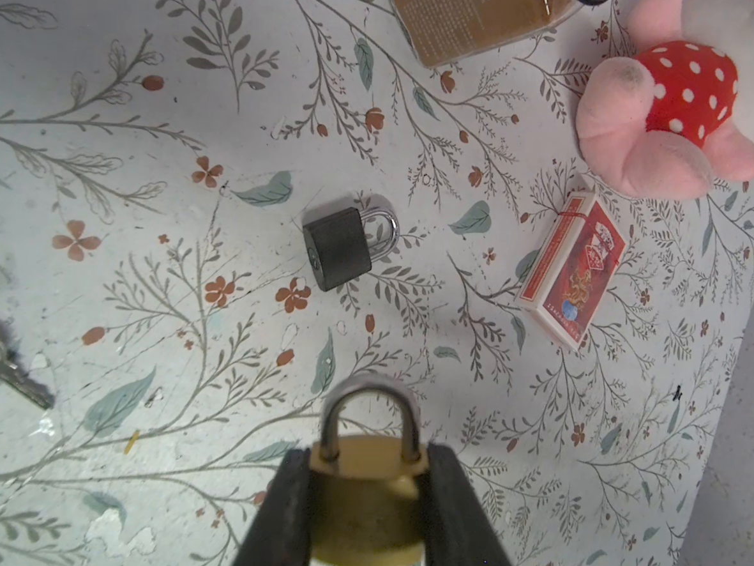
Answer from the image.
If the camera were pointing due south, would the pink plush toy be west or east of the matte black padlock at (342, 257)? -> west
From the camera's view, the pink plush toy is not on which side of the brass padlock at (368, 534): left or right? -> left
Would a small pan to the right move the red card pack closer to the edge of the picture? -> no
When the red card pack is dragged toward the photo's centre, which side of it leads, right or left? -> left
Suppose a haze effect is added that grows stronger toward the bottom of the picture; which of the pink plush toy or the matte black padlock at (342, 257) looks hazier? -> the matte black padlock
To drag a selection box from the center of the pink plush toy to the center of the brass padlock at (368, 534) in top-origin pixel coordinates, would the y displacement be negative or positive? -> positive
